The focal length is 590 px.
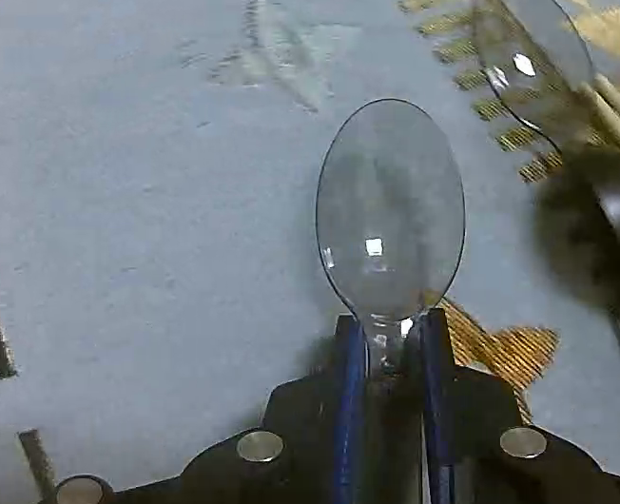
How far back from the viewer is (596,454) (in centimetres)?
12.6

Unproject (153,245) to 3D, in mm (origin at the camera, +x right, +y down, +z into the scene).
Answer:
(-41, -1, 148)

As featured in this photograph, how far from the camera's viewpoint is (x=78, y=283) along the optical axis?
5.72 inches

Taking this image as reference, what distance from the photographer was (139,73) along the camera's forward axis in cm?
16.6

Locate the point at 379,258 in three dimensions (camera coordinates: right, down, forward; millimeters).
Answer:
(17, 2, 139)

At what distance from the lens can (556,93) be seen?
15.9 cm

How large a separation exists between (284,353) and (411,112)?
73 millimetres

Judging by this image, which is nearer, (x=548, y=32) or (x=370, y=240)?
(x=370, y=240)

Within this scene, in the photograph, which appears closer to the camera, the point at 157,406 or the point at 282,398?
the point at 282,398

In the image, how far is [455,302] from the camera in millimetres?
140

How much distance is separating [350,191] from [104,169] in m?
0.069

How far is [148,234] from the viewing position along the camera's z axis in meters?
0.149

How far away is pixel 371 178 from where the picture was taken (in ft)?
0.480

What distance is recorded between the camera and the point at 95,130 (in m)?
0.160

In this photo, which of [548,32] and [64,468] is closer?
[64,468]

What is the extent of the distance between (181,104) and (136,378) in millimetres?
77

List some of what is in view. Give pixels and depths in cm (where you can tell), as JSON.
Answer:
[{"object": "black spoon", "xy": [618, 214], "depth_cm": 12.3}, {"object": "light blue patterned cloth", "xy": [129, 149], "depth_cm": 15.7}, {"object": "clear plastic spoon", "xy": [389, 201]}]

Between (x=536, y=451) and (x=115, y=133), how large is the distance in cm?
13.6
